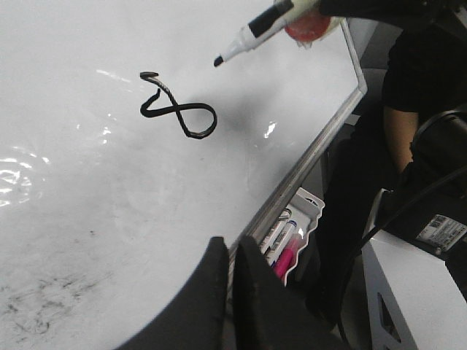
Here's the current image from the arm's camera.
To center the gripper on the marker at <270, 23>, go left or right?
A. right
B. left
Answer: A
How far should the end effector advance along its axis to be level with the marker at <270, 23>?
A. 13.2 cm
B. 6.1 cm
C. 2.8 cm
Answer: A
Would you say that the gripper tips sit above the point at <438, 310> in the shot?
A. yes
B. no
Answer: A
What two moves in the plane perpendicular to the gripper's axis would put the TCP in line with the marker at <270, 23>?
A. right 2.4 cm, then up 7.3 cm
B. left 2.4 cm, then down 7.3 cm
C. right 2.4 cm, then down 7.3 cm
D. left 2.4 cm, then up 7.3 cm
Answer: A
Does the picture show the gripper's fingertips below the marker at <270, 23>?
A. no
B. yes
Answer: B
